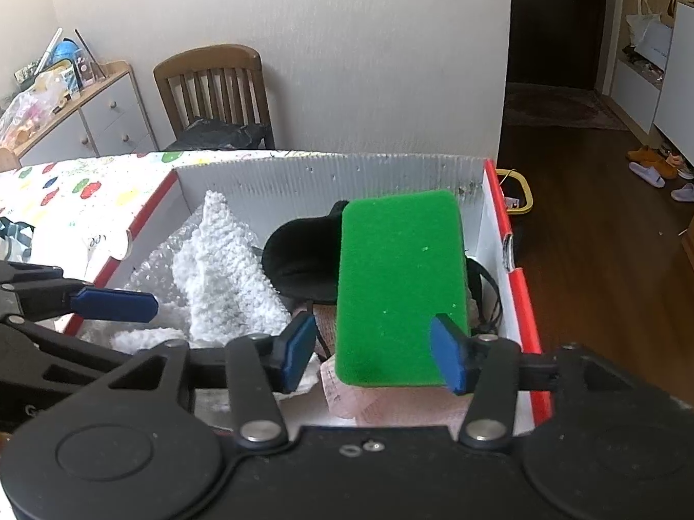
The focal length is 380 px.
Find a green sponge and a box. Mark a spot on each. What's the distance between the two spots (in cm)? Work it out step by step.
Green sponge: pixel (401, 274), depth ≈ 19.0 cm
Box: pixel (270, 191), depth ≈ 30.4 cm
Difference in the image plane ≈ 11.4 cm
Depth difference = 30.4 − 19.0 = 11.4 cm
Straight-line distance = √(difference in the image plane² + depth difference²) = √(11.4² + 11.4²) = 16.1 cm
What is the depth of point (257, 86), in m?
0.984
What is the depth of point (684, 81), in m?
1.344
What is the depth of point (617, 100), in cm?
212.4
